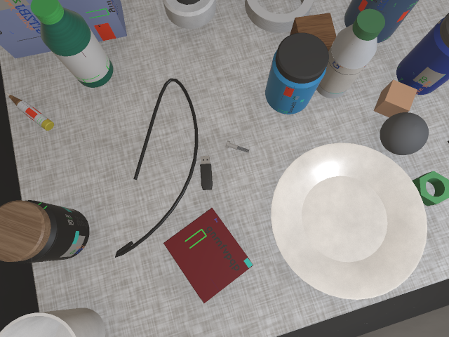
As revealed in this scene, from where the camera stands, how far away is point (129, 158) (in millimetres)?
448

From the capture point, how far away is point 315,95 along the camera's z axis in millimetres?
468

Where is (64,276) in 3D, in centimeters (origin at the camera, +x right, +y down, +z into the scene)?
(-20.7, 14.1, 41.2)

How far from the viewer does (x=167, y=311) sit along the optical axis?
1.315 ft

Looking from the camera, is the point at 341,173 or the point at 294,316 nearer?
the point at 294,316

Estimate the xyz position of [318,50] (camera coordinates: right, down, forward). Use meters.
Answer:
(0.110, -0.137, 0.368)

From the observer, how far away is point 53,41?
374mm

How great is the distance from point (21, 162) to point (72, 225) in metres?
0.151

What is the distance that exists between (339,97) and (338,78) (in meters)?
0.059

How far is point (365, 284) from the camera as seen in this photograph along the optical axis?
1.287ft

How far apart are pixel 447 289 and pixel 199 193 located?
1038mm

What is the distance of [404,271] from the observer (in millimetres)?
393

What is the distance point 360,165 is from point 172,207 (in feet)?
0.859

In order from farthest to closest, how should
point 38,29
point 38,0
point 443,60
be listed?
1. point 38,29
2. point 443,60
3. point 38,0

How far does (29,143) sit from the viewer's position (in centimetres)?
45.4

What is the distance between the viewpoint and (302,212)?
42.4 centimetres
